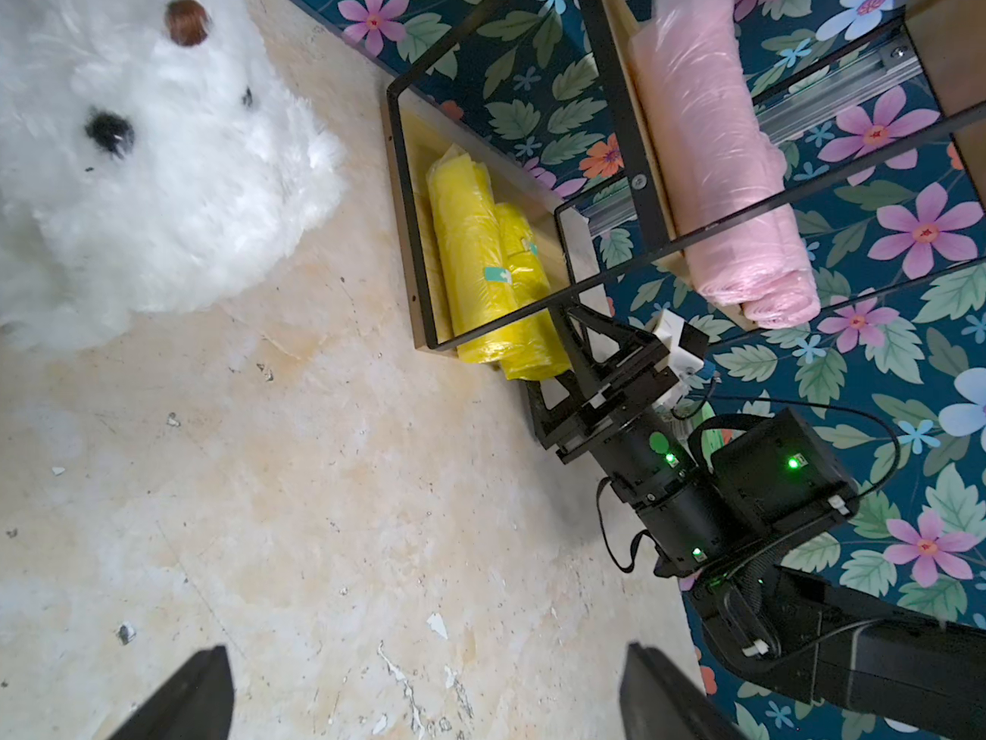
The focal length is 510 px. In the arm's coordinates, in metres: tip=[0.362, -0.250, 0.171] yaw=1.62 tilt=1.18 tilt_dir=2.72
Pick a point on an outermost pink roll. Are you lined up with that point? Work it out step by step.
Outermost pink roll: at (721, 160)
Going straight down, the gripper lands at: (120, 679)
Error right in the picture ≈ 0.152 m
Error up in the picture ≈ 0.221 m
Picture right, in the arm's axes = (cos(yaw), sin(yaw)) = (cos(1.62), sin(1.62)) = (-0.049, 0.999)
Picture up, in the arm's axes = (-sin(yaw), cos(yaw)) = (-0.999, -0.049)
Move = error right × picture right + error up × picture up = 0.152 × (-0.049, 0.999) + 0.221 × (-0.999, -0.049) = (-0.228, 0.141) m
Goal = tip + move = (0.362, -0.250) + (-0.228, 0.141) = (0.134, -0.109) m
Length of the move = √((-0.228)² + 0.141²) = 0.268 m
Lined up (within 0.02 m)? 0.268 ≥ 0.02, so no
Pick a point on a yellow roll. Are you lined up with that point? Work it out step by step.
Yellow roll: at (539, 358)
Going straight down, the gripper lands at: (120, 679)
Error right in the picture ≈ 0.227 m
Error up in the picture ≈ 0.207 m
Picture right, in the arm's axes = (cos(yaw), sin(yaw)) = (cos(1.62), sin(1.62)) = (-0.049, 0.999)
Picture up, in the arm's axes = (-sin(yaw), cos(yaw)) = (-0.999, -0.049)
Move = error right × picture right + error up × picture up = 0.227 × (-0.049, 0.999) + 0.207 × (-0.999, -0.049) = (-0.218, 0.217) m
Goal = tip + move = (0.362, -0.250) + (-0.218, 0.217) = (0.144, -0.033) m
Length of the move = √((-0.218)² + 0.217²) = 0.308 m
Lined up (within 0.02 m)? 0.308 ≥ 0.02, so no
